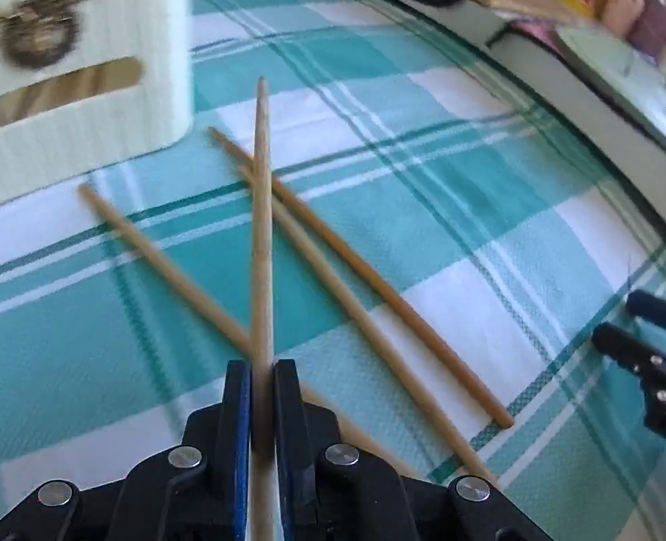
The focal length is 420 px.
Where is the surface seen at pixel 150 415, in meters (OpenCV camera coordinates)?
(-0.069, 0.057, 0.145)

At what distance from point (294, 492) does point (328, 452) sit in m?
0.012

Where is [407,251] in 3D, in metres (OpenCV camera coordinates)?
(0.040, -0.010, 0.221)

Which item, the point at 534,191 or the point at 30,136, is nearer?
the point at 30,136

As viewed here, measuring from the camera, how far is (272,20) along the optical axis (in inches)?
14.40

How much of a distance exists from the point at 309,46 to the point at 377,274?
0.802ft

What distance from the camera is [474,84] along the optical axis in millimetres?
358

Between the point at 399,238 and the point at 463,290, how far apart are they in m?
0.044

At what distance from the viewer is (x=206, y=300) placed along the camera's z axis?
0.176 meters

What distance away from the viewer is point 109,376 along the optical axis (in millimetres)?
150

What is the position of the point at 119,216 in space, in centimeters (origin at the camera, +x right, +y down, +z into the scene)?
(-10.5, -2.7, 18.9)

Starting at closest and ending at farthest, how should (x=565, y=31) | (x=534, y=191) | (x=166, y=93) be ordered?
(x=166, y=93) < (x=534, y=191) < (x=565, y=31)

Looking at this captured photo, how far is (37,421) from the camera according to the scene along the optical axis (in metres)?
0.130

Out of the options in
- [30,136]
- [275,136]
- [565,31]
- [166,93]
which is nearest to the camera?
[30,136]

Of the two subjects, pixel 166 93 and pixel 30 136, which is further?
pixel 166 93

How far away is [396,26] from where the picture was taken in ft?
1.339

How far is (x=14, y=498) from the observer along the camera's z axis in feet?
0.360

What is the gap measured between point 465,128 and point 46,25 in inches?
11.31

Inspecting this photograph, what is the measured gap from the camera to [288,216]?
213mm

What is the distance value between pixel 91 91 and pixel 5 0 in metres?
0.069

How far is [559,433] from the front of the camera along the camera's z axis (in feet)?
0.581

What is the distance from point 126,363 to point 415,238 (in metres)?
0.158
